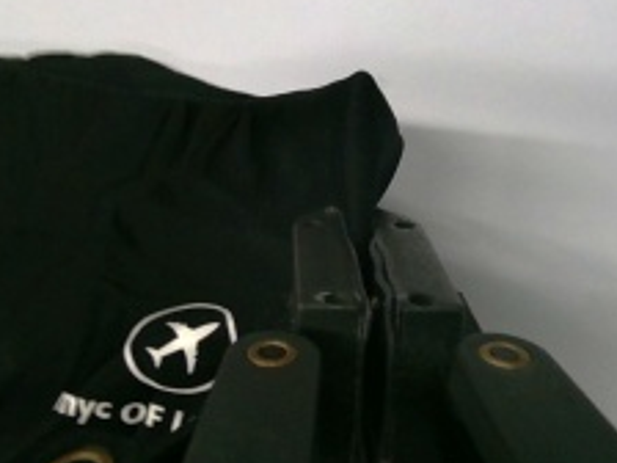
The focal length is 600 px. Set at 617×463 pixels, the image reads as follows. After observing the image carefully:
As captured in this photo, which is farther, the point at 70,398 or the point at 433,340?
the point at 70,398

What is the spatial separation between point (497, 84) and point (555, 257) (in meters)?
0.047

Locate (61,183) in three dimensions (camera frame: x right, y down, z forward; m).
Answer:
(-0.081, -0.016, 0.195)

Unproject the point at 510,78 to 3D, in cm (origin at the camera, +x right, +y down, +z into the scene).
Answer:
(4.9, -3.7, 14.5)

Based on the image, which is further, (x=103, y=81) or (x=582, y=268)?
(x=103, y=81)

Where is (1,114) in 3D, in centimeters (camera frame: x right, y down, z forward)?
(-11.4, -4.4, 21.8)

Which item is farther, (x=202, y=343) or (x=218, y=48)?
(x=218, y=48)

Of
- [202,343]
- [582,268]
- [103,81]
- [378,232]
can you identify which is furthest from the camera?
[103,81]

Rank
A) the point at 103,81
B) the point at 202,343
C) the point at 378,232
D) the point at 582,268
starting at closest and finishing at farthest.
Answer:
the point at 378,232, the point at 582,268, the point at 202,343, the point at 103,81

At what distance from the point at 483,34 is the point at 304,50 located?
0.051 meters

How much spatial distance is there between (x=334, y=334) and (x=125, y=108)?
145 mm

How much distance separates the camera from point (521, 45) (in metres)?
0.147

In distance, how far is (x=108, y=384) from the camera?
0.491ft

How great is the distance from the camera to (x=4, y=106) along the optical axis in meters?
0.219

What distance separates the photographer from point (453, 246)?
0.135 m

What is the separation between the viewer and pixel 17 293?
0.596ft

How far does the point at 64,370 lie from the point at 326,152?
9.3cm

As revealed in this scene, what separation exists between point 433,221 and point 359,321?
0.070 m

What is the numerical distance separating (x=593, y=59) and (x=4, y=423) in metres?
0.177

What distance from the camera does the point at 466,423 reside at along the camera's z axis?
0.206 feet

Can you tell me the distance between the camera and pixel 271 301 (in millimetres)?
142

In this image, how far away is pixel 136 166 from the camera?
0.607ft

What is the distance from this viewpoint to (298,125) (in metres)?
0.160
